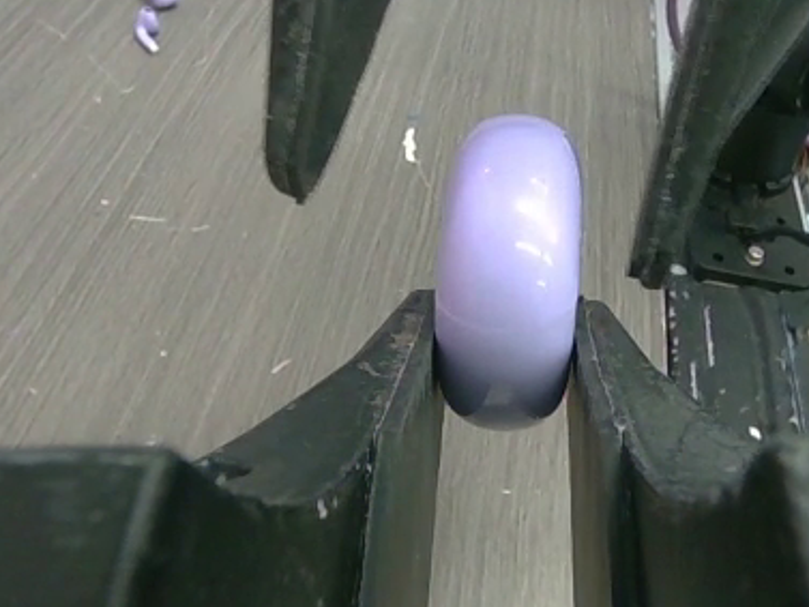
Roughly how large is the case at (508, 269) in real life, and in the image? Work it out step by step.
Physical size: about 4.6 cm
Edge pixels: (502, 428), (514, 115)
Apparent size = sqrt((514 - 502)^2 + (428 - 115)^2) = 313 px
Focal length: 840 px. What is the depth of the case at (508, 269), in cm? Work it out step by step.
Depth = focal length * physical size / apparent size = 840 * 4.6 / 313 = 12.3 cm
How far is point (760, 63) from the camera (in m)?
0.13
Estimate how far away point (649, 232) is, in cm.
12.0
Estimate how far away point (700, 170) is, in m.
0.12
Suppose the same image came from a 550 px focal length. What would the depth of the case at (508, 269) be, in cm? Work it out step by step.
Depth = focal length * physical size / apparent size = 550 * 4.6 / 313 = 8.1 cm
